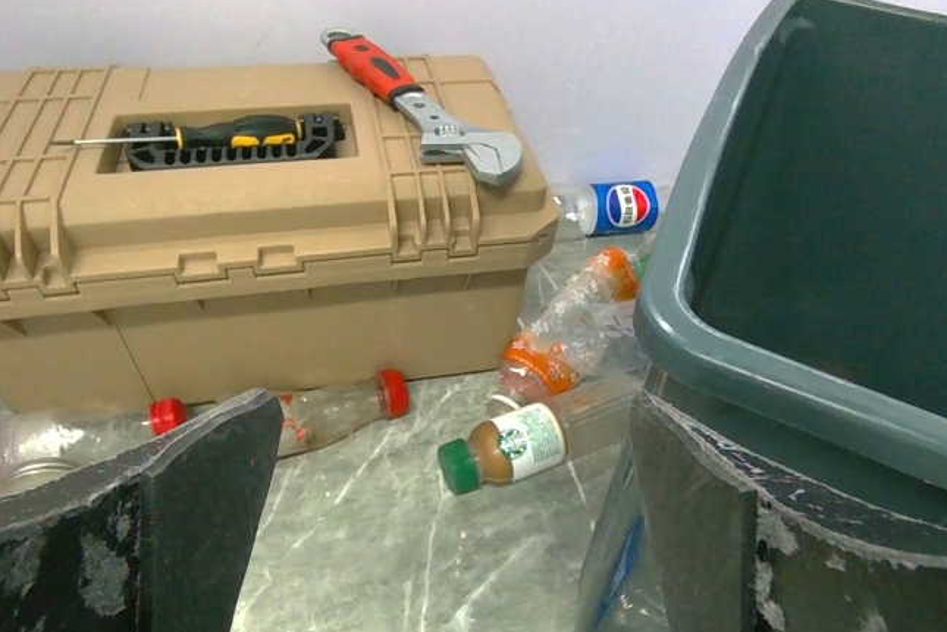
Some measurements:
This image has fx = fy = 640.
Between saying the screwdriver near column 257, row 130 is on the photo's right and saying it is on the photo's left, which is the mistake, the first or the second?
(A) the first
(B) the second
(A) the first
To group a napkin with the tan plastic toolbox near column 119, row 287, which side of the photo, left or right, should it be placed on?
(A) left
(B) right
(A) left
